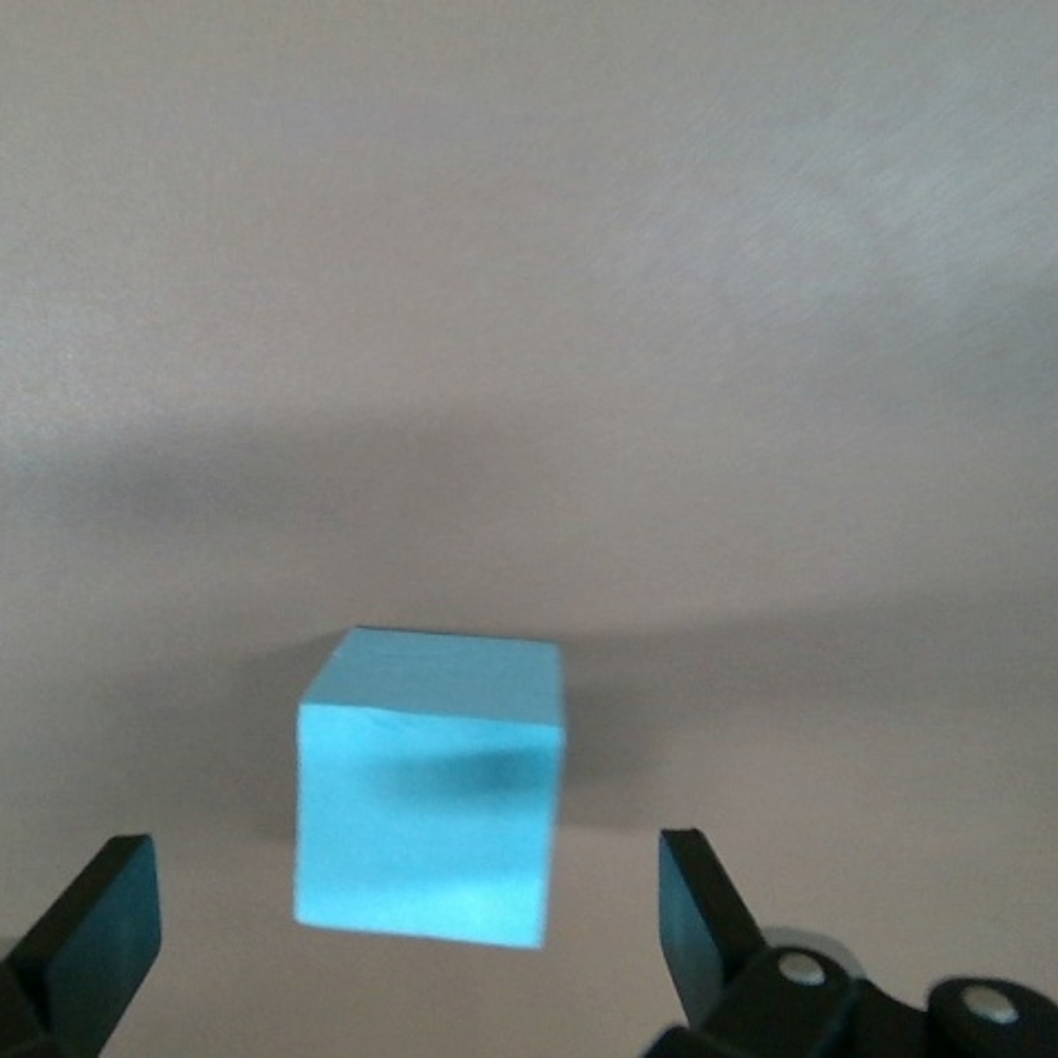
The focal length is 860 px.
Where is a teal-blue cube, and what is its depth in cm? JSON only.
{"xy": [428, 732], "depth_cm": 19.8}
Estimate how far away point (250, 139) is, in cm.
22.5
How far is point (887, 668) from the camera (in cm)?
24.2
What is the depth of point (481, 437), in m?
0.24
